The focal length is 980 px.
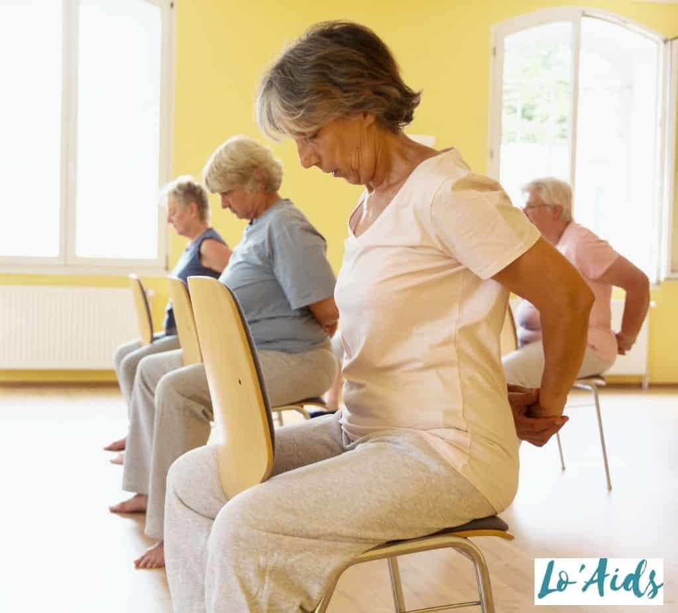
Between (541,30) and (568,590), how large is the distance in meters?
5.39

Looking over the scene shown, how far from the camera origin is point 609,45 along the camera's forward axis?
7504 millimetres

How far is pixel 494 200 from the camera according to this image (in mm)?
1469

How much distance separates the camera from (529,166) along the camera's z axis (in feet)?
23.7

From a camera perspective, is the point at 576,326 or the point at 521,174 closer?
the point at 576,326

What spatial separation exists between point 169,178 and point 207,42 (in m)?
0.95

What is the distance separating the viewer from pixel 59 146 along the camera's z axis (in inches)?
260

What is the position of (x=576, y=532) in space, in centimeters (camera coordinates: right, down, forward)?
(78, 74, 323)

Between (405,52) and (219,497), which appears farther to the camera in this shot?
(405,52)

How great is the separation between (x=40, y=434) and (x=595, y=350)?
273cm

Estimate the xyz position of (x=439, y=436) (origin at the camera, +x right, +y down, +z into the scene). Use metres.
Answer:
(0.15, 0.20, 1.50)

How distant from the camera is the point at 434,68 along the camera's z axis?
23.1ft

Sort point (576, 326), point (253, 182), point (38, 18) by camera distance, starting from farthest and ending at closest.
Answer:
point (38, 18)
point (253, 182)
point (576, 326)

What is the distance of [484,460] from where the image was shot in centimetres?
149

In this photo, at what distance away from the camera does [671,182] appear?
723 centimetres

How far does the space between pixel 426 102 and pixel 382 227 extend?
567cm

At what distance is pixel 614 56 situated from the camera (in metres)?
7.52

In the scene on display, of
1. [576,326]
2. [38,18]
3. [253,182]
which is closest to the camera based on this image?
[576,326]

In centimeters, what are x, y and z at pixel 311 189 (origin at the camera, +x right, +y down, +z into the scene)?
(-19, -82, 687)

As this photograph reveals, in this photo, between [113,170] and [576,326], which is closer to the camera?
[576,326]

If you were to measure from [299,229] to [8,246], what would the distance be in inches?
161

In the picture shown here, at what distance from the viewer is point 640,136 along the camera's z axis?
7.48 m

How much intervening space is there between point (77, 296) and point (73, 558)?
384 centimetres
